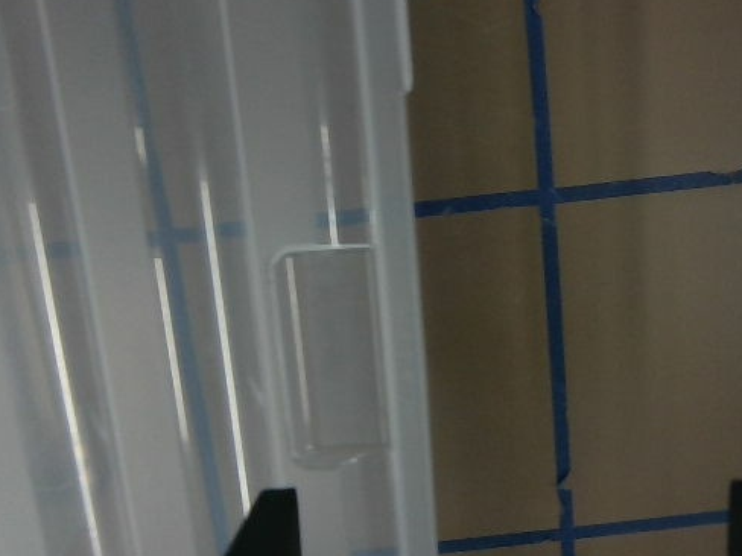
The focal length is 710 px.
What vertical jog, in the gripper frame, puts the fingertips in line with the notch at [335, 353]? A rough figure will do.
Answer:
You'd move 2 inches down.
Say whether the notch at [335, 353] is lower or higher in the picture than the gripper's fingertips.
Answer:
In the picture, the notch at [335, 353] appears higher than the gripper's fingertips.
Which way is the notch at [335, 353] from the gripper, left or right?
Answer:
Left, no doubt.
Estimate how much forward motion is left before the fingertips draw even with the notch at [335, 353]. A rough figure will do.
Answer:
The notch at [335, 353]: 12 inches.
